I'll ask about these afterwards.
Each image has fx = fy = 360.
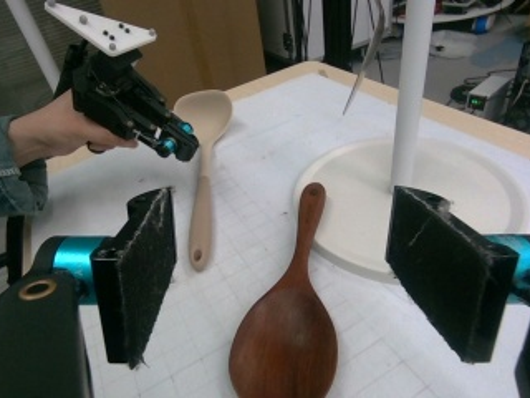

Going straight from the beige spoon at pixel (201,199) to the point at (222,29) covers 168.5cm.
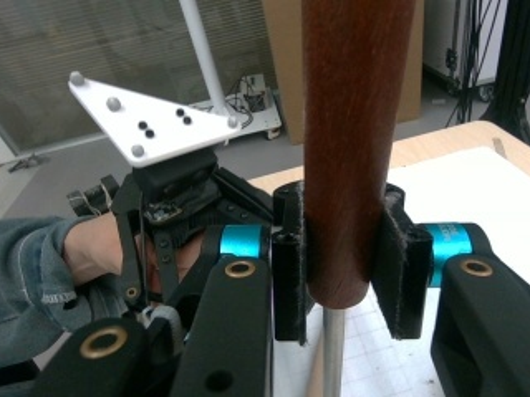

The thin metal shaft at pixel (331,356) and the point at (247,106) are 219.3cm apart.
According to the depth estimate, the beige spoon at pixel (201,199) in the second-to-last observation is 38.8cm from the camera.
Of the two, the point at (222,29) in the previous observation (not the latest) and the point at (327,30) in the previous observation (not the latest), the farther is the point at (222,29) in the previous observation (not the latest).
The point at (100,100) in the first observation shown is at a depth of 33.4cm.
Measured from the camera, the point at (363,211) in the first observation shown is 34.6cm away.
